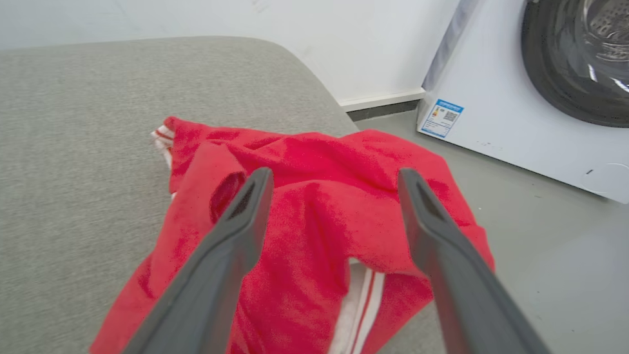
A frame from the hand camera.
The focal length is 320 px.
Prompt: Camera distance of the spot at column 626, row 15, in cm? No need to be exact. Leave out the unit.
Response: 55

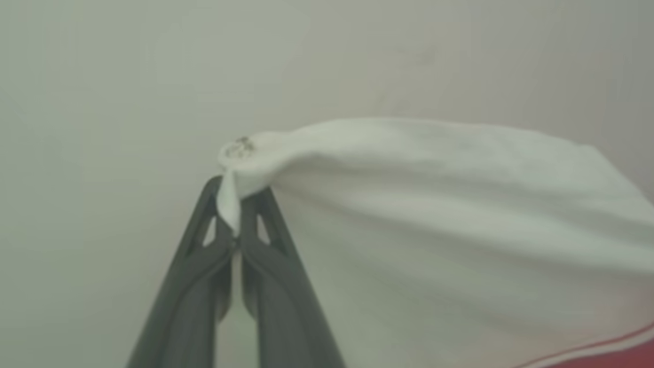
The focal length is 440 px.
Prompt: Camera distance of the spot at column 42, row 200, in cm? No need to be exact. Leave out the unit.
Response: 27

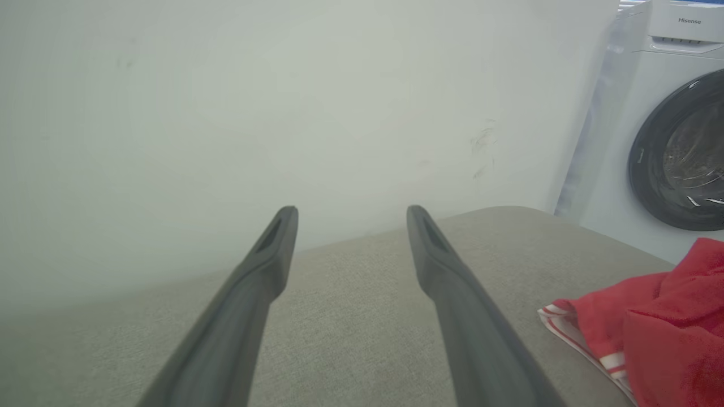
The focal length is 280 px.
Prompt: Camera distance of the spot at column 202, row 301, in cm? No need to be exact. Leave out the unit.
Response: 30

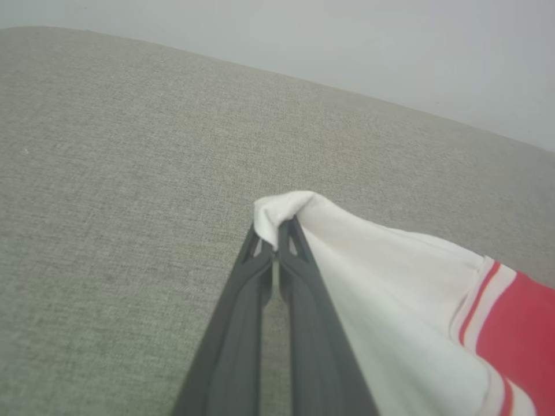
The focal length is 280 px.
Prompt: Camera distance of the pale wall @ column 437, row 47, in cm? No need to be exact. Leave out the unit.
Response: 48

